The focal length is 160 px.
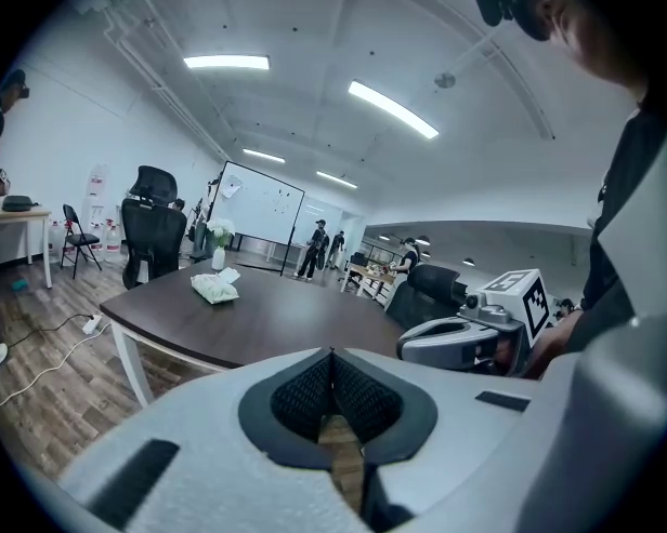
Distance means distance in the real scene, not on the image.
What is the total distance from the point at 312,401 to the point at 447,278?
2.824 feet

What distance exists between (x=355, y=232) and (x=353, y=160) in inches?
93.87

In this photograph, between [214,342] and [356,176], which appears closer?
[214,342]

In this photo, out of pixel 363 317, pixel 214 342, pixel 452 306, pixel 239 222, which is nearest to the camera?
pixel 214 342

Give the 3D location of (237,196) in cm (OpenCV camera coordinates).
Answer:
(-127.0, -94.3, 188.8)

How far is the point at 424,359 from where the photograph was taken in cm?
13.8

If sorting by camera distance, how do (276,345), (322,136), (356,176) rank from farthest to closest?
(356,176) → (322,136) → (276,345)

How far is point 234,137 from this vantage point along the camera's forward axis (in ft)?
10.781

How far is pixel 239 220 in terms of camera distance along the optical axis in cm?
199.3

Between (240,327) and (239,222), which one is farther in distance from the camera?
(239,222)

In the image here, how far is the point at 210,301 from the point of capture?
0.479 metres

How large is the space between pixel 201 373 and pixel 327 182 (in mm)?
5546

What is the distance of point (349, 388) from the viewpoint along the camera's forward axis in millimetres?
80

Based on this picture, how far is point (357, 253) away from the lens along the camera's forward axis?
16.659 ft

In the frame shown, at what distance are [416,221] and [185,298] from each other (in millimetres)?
4334

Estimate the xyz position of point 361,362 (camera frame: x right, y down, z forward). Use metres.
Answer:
(0.015, 0.052, 0.081)

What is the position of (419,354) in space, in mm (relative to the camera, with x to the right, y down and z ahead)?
(85, 86, 139)

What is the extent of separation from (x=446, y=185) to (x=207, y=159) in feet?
21.088

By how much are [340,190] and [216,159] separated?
4308 millimetres

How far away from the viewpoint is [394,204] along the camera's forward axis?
4702mm

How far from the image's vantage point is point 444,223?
3.066 meters

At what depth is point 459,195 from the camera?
257.1 centimetres

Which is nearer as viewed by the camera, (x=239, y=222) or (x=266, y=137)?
(x=239, y=222)
